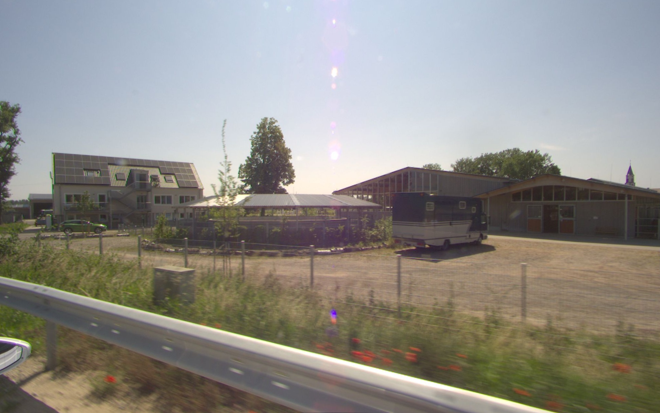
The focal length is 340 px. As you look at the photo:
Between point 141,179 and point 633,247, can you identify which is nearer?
point 633,247

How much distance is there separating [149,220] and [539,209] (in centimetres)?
5209

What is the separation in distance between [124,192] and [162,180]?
5889 mm

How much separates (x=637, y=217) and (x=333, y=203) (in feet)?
84.3

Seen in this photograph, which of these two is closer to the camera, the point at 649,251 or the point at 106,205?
the point at 649,251

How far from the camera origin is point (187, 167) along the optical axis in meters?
59.6

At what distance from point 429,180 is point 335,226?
27036mm

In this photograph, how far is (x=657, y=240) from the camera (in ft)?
88.7

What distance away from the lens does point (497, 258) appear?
759 inches

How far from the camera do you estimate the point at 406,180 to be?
176ft

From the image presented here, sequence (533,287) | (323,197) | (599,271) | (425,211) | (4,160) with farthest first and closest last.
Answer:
(4,160) > (323,197) > (425,211) > (599,271) > (533,287)

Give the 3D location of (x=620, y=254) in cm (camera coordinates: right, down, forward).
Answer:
(1788, 286, 2077)

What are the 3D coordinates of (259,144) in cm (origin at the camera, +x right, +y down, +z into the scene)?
(-971, -819, 4650)

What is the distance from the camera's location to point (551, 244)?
83.7 ft

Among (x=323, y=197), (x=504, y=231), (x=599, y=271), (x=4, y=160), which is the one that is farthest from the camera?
(x=4, y=160)

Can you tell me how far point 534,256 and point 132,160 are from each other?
5715 centimetres

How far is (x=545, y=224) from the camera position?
34.6 metres

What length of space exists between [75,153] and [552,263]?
60.7 meters

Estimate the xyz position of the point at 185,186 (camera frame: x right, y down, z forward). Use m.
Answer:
(-23.73, -3.20, 55.56)

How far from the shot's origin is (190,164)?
6079 cm

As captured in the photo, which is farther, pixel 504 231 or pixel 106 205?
pixel 106 205

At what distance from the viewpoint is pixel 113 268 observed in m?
10.5

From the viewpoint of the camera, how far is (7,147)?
5044 cm
